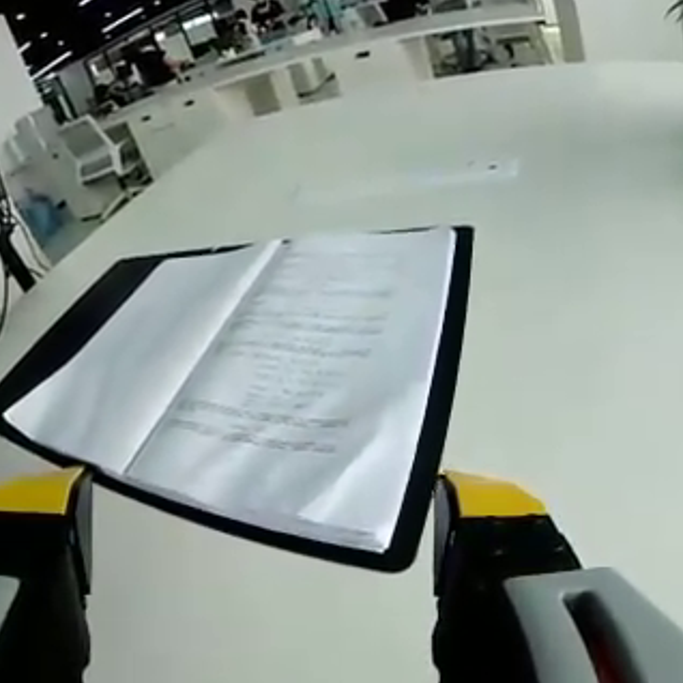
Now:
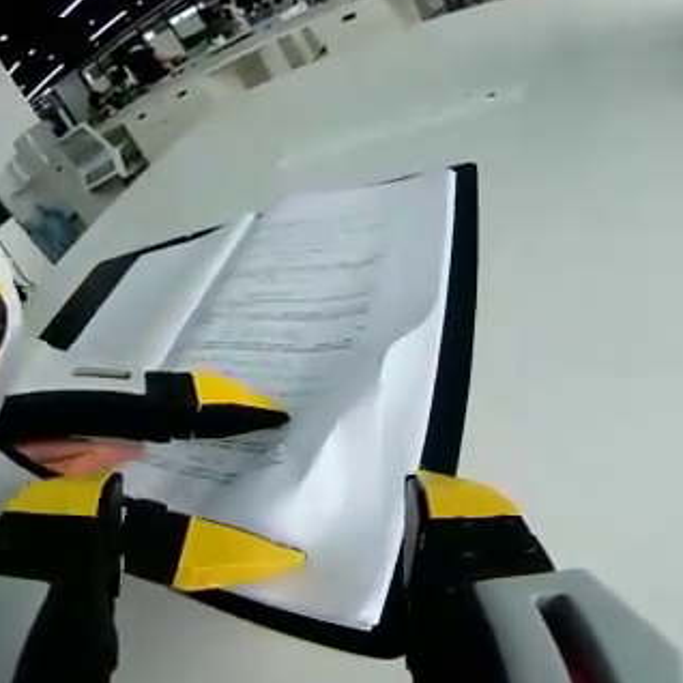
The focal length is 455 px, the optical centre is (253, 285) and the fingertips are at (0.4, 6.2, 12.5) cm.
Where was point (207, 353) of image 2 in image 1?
[246, 348]
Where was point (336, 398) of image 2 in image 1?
[356, 391]
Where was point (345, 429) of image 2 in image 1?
[363, 413]
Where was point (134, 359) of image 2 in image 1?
[174, 347]
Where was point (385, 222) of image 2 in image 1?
[396, 264]
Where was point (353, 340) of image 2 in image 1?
[371, 350]
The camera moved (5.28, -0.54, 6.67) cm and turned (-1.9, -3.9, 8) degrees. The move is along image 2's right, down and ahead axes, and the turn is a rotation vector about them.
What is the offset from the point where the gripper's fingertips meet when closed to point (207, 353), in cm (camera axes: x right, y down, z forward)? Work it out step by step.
Same point in image 1: (246, 348)
Lens distortion: small
With the camera's turn undone = (246, 348) rotated by (1.9, 3.9, -8) degrees = (285, 331)
Shift in x = 285 - 207 = 78 px
Pixels from centre = 285 - 253 = 32 px
Depth = (focal length · move right - pixels from centre · move ahead) / shift = (455 · 5.28 - 32 · 6.67) / 78 = (2402.4 - 213.44) / 78 = 2188.96 / 78 = 28.1 cm
Right of the camera = (x - centre x) · depth / focal length = (207 - 253) · 28.1 / 455 = -2.8 cm
Down from the camera = (y - centre y) · depth / focal length = (353 - 285) · 28.1 / 455 = 4.2 cm
From the fingertips = (right, down, depth) - fingertips = (-2.8, 4.2, 28.1) - (0.4, 6.2, 12.5) = (-3.2, -2.0, 15.6) cm
Between the fingers? no
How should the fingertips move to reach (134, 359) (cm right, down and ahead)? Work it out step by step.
Same point in image 1: (174, 347)
Lens distortion: small
With the camera's turn undone = (174, 347) rotated by (1.9, 3.9, -8) degrees = (214, 339)
Shift in x = 214 - 134 = 80 px
Pixels from centre = 214 - 253 = -39 px
Depth = (focal length · move right - pixels from centre · move ahead) / shift = (455 · 5.28 - (-39) · 6.67) / 80 = (2402.4 - (-260.13)) / 80 = 2662.53 / 80 = 33.3 cm
Right of the camera ≈ -9.0 cm
Down from the camera ≈ 5.6 cm
From the fingertips = (right, down, depth) - fingertips = (-9.0, 5.6, 33.3) - (0.4, 6.2, 12.5) = (-9.4, -0.6, 20.8) cm
Between the fingers? no
